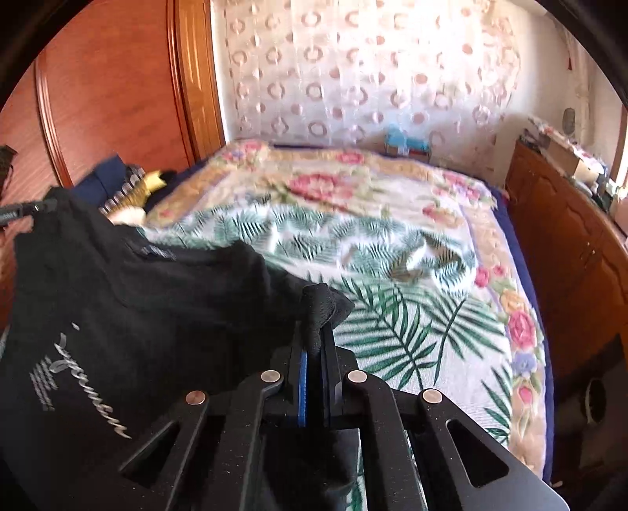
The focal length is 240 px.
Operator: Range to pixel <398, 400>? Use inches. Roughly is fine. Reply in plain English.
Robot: The depth of pixel <398, 400> is 3 inches.
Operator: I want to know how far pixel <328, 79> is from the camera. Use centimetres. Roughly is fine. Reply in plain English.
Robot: Pixel <328, 79> lies at roughly 132 centimetres from the camera.
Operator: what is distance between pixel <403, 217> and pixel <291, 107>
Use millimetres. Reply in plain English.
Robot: The actual distance between pixel <403, 217> and pixel <291, 107> is close to 1427 millimetres.
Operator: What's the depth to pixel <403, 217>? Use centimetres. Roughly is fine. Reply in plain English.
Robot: In camera coordinates, pixel <403, 217> has a depth of 67 centimetres.
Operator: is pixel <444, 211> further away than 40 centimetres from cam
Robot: yes
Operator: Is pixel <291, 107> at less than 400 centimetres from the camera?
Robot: yes
